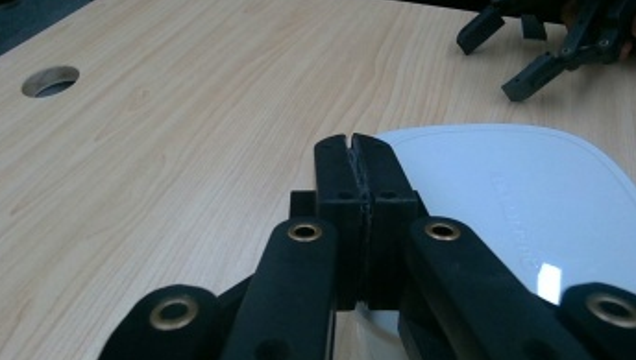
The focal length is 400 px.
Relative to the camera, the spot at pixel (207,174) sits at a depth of 28.1 cm.
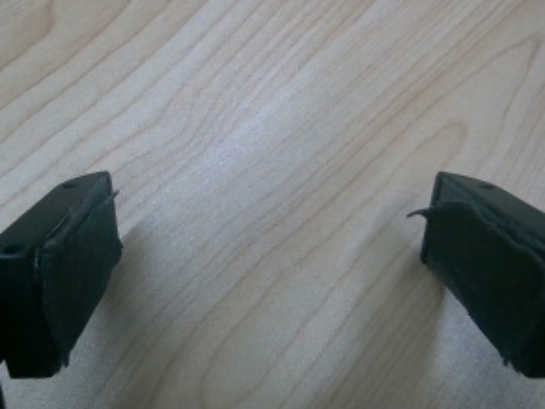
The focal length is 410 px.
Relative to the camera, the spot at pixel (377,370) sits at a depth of 9.4 cm.
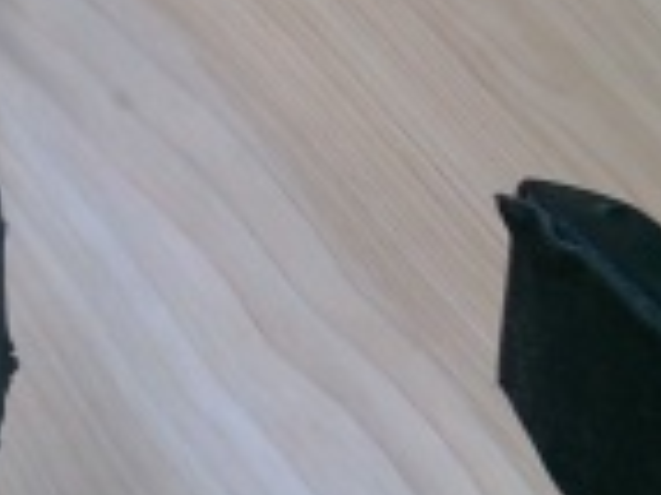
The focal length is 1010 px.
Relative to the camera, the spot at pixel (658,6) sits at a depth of 33.8 cm.
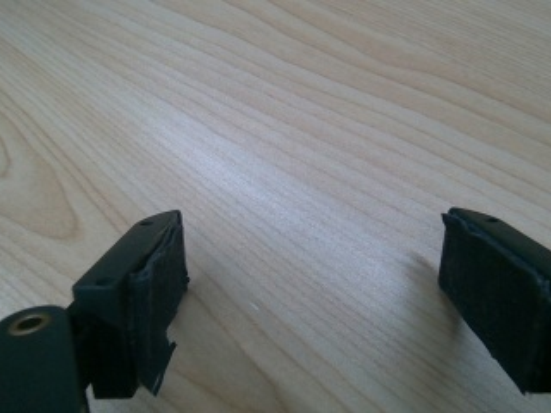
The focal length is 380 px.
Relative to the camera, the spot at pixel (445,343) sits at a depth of 9.8 cm.
